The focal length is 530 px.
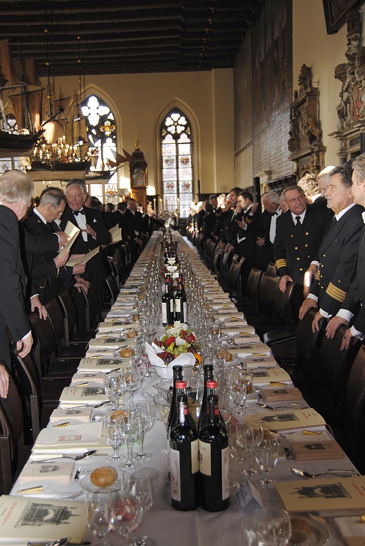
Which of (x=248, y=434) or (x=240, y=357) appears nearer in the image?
(x=248, y=434)

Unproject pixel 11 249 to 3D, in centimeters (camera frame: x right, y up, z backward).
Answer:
(-96, 13, -299)

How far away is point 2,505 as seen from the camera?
1.53 meters

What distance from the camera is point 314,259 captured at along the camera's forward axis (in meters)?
5.22

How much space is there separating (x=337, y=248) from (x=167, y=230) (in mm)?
10796

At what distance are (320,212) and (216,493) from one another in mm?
4213

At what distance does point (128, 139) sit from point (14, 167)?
19.7 ft

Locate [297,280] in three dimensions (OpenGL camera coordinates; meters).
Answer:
(1.16, -0.07, -5.37)

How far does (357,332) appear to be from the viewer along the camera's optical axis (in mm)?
3115

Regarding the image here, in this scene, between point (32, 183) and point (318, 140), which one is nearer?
point (32, 183)

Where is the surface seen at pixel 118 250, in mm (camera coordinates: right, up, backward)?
(-1207, 420, -10102)

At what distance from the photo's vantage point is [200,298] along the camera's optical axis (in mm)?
3721

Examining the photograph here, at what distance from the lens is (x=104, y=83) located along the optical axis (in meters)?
25.3

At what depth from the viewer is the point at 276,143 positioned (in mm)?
15148

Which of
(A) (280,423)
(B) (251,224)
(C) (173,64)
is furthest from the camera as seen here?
(C) (173,64)

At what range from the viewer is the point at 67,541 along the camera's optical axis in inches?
53.0

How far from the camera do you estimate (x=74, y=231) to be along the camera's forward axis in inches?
188

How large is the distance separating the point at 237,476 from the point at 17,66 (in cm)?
2288

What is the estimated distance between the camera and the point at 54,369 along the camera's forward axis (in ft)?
12.8

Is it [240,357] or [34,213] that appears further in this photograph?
[34,213]

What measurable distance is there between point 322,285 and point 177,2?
14397mm

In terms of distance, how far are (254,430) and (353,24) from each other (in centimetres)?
789

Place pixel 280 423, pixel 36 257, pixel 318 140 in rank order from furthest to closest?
pixel 318 140 > pixel 36 257 > pixel 280 423
